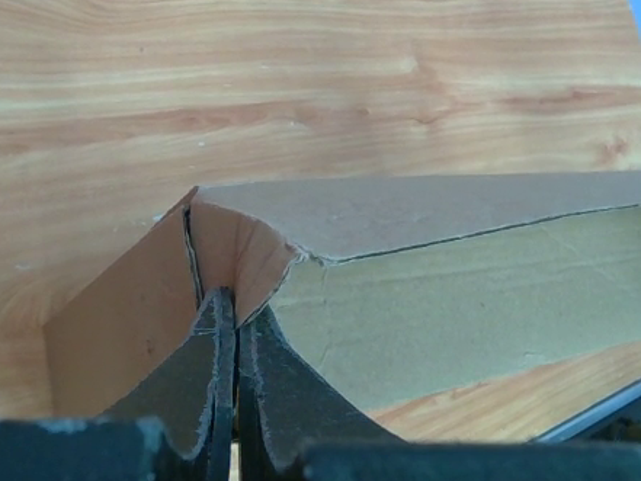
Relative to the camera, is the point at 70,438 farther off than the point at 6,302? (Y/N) N
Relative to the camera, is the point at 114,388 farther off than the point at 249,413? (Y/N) Y
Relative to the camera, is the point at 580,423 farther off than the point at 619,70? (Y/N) N
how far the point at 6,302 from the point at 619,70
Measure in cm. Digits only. 61.8
